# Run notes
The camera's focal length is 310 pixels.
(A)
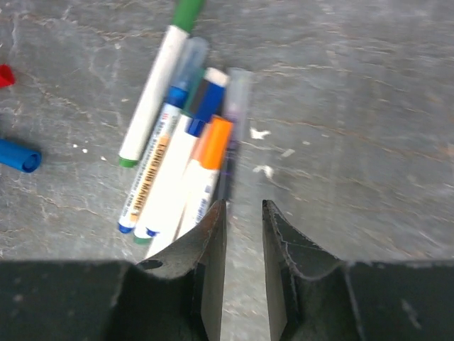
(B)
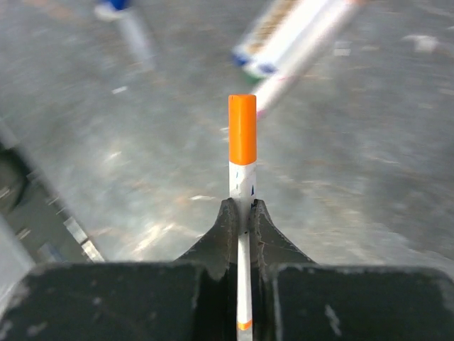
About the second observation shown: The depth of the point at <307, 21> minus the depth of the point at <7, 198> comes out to -9in.
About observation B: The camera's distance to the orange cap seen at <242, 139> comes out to 5in.
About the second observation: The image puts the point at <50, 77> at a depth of 12in.
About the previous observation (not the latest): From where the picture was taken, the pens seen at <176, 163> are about 8in away.
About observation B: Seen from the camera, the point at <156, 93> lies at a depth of 10in.
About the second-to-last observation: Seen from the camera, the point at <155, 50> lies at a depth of 8in.
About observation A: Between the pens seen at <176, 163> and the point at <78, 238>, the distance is 4in.
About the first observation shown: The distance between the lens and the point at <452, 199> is 7in.
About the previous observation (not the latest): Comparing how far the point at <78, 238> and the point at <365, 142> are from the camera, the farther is the point at <78, 238>.
